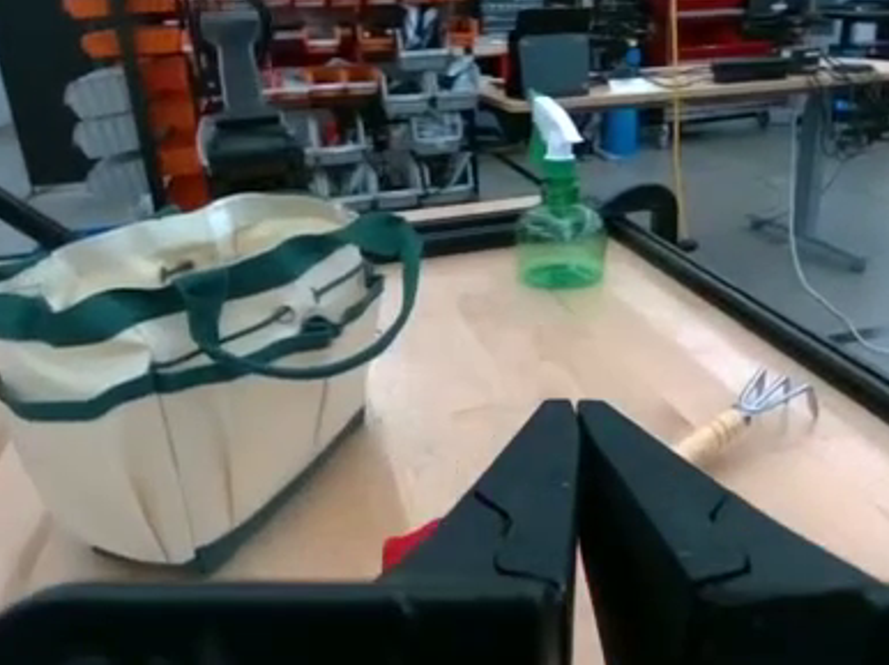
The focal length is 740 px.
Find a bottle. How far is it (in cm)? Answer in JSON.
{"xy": [563, 228], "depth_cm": 68.2}
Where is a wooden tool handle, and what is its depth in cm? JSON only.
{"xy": [710, 438], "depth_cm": 42.4}
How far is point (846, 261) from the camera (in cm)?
302.2
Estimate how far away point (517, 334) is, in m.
0.607
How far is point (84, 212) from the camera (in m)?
3.573
